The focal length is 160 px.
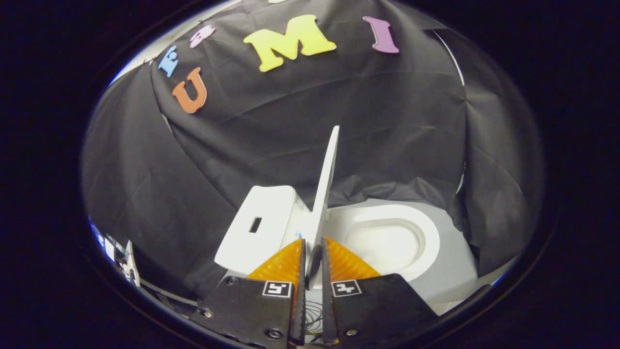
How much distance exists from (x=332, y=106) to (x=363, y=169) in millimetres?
556

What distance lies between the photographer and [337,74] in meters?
0.62

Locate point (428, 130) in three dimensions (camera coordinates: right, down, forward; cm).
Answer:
(68.5, -32.2, 70.4)

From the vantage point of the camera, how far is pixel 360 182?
1.18 meters

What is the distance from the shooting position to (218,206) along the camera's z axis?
1208 mm

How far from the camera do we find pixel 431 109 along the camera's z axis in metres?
0.60

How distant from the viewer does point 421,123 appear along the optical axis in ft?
2.31

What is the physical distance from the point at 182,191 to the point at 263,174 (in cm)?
75.3

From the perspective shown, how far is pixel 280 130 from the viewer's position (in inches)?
36.22

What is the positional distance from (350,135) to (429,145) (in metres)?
0.52

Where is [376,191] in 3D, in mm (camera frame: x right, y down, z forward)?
(512, 134, 1213)

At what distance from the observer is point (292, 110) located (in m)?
0.81

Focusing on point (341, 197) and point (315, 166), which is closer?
point (315, 166)

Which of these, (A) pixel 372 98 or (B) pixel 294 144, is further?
(B) pixel 294 144

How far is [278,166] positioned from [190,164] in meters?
0.80

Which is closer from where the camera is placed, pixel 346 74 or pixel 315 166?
pixel 346 74

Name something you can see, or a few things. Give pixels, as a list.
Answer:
- toilet lid [327,184]

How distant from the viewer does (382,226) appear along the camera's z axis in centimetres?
53.1
